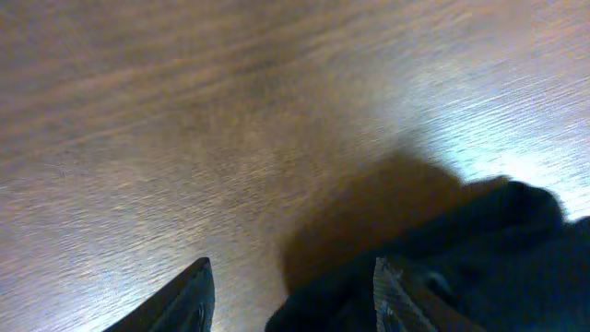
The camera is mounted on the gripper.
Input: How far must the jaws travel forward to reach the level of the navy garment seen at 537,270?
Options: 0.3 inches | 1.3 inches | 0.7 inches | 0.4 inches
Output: 1.3 inches
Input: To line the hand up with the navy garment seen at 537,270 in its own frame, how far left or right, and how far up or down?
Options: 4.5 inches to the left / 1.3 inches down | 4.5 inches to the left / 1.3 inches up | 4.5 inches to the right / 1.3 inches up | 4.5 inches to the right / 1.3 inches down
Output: 4.5 inches to the right / 1.3 inches down
